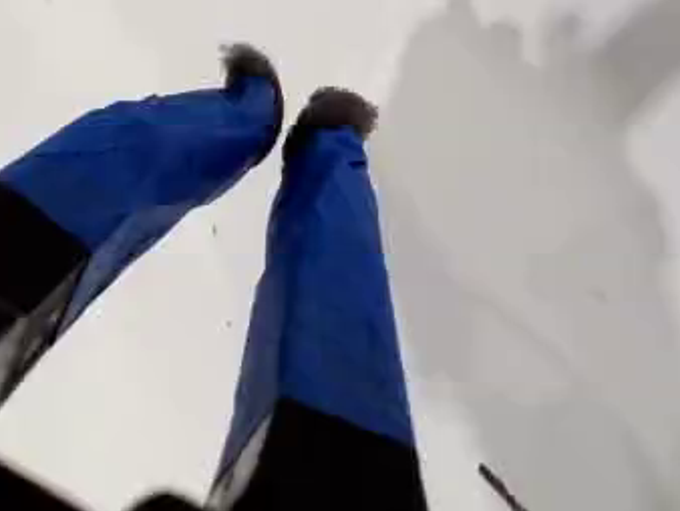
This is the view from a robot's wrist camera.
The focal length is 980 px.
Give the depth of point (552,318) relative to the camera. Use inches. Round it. 9 in
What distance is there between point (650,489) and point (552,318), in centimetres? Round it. 4 cm
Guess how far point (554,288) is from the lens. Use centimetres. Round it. 23 cm
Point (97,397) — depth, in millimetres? 320 mm
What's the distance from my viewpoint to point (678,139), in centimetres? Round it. 21 cm
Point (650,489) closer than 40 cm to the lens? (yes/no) yes
